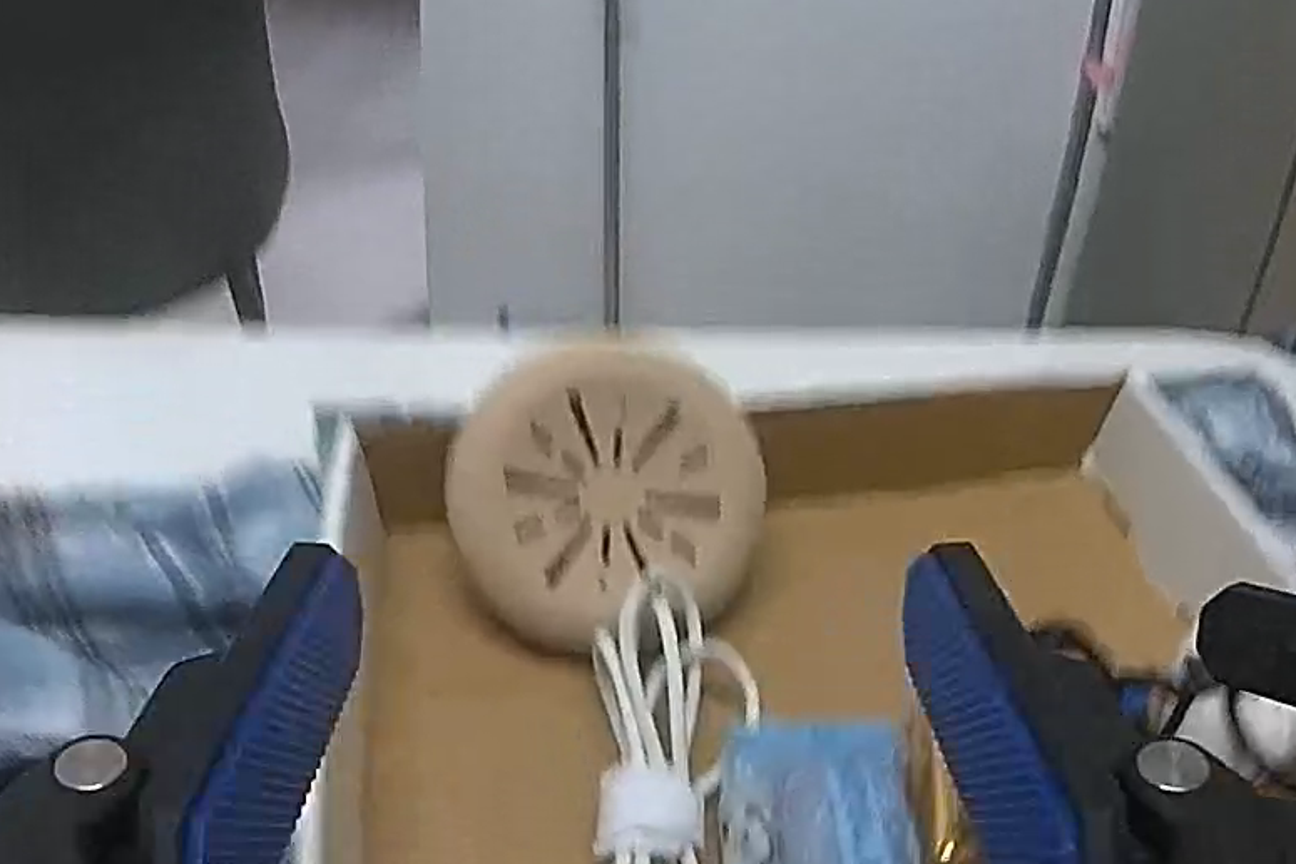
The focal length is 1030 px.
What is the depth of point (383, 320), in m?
1.81
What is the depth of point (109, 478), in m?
0.30
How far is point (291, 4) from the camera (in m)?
3.44
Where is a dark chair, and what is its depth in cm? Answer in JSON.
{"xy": [79, 69], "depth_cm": 83.2}
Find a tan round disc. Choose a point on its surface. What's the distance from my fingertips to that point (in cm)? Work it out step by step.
Where the fingertips would meet: pixel (635, 559), depth ≈ 13.1 cm
Tan round disc: pixel (609, 512), depth ≈ 25.6 cm
Ahead = object depth − fingertip depth = 25.6 − 13.1 = 12.5 cm
Right of the fingertips ≈ -0.7 cm
Down from the fingertips ≈ 2.1 cm
Distance = √(ahead² + right² + down²) = √(12.5² + (-0.7)² + 2.1²) = 12.7 cm
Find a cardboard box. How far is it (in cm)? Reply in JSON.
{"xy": [974, 462], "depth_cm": 30.8}
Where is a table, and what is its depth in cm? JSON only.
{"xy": [54, 386], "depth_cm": 34.1}
